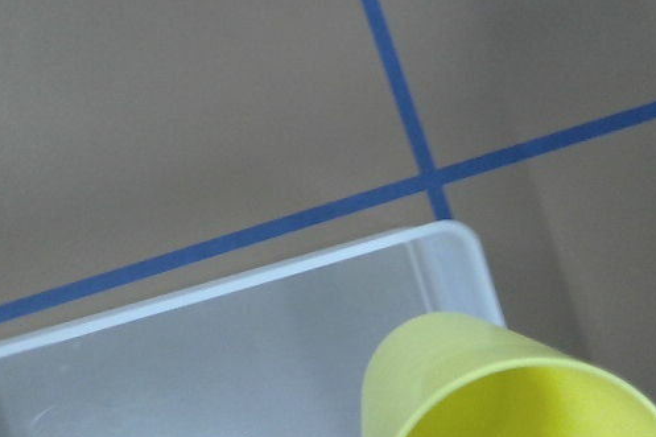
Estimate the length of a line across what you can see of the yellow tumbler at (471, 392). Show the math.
Real size ≈ 8.8 cm
Endpoints: (362, 392), (642, 392)
Size in pixels = 642 − 362 = 280 px
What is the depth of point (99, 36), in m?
0.358
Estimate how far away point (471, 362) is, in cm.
17.4
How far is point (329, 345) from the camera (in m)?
0.352
